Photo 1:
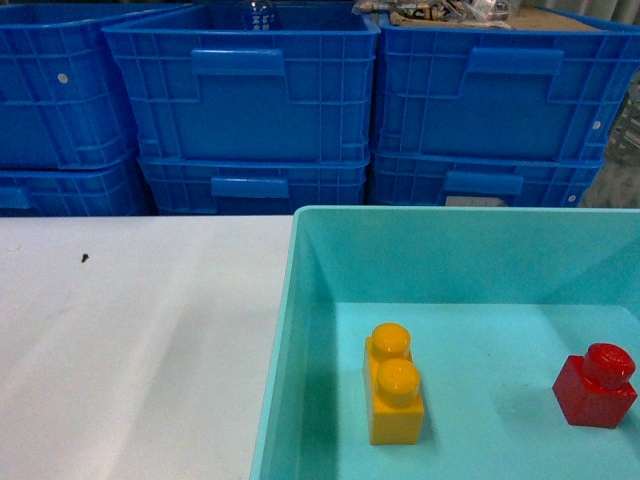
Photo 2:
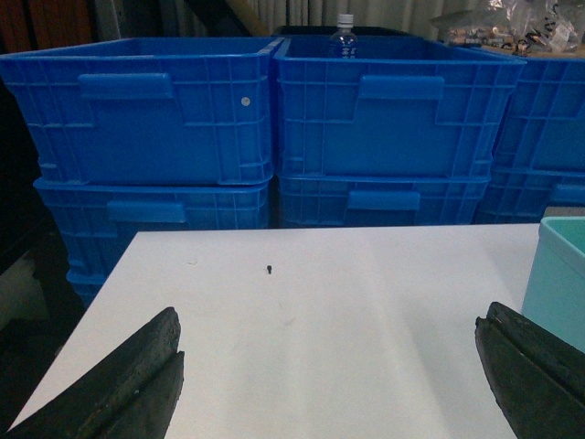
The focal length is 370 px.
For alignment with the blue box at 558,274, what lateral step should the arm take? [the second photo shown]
The lateral move that lines the hand up with the blue box at 558,274 is 0.195 m right.
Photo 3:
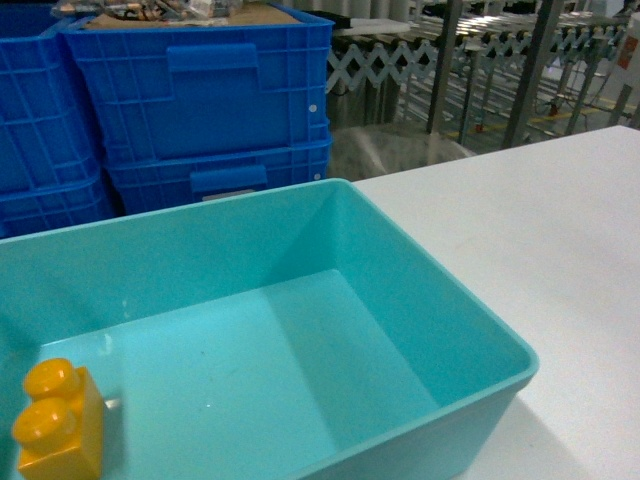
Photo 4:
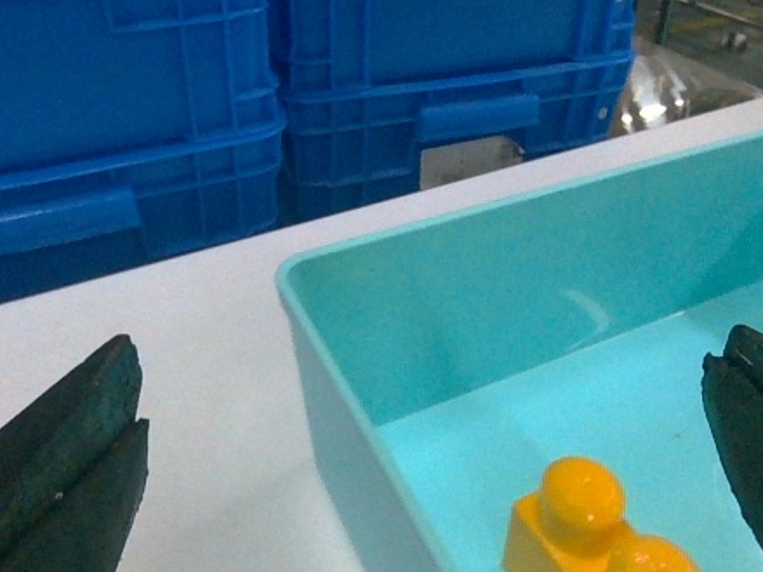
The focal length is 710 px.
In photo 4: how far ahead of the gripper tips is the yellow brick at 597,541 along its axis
Along where the gripper points, the separation between its tips and the yellow brick at 597,541 is 0.050 m.
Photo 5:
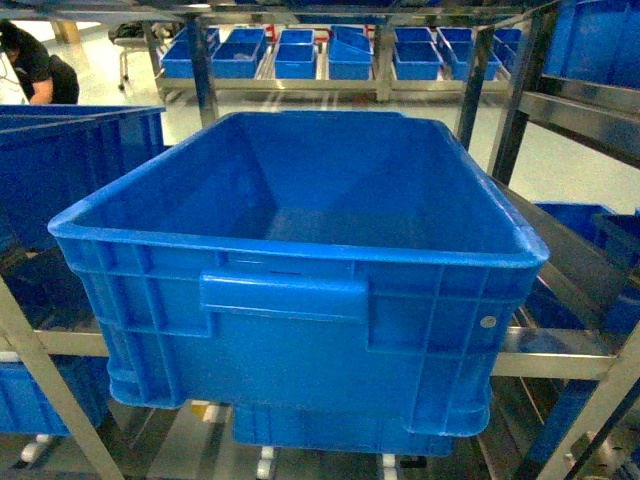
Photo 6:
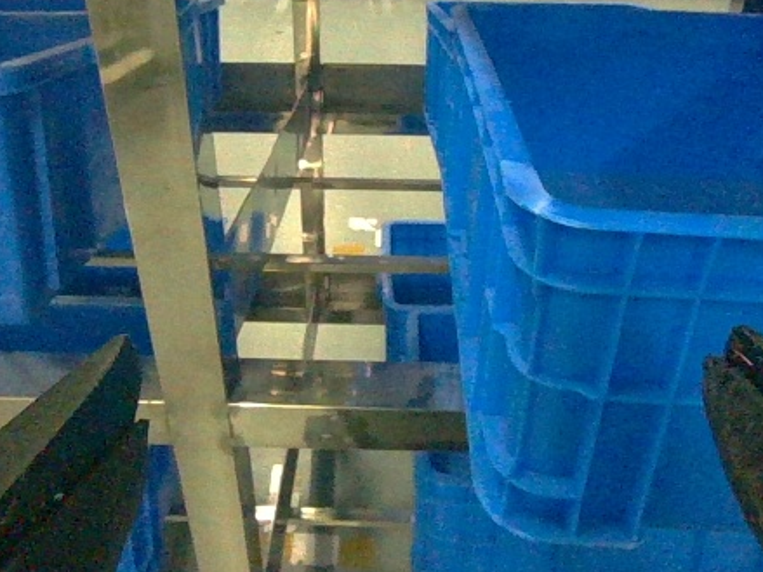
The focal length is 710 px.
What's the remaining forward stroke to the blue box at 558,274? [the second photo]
Only counting the approach direction, the blue box at 558,274 is forward of the fingertip plane by 0.158 m.
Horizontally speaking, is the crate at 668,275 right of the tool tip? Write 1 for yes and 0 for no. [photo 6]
1
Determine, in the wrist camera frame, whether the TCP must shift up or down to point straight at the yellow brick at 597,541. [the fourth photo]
In my own camera frame, to point at the yellow brick at 597,541 I have to go down.
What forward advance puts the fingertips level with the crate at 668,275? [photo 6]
Counting only the direction the gripper points, the crate at 668,275 is ahead of the jaw tips by 0.120 m.
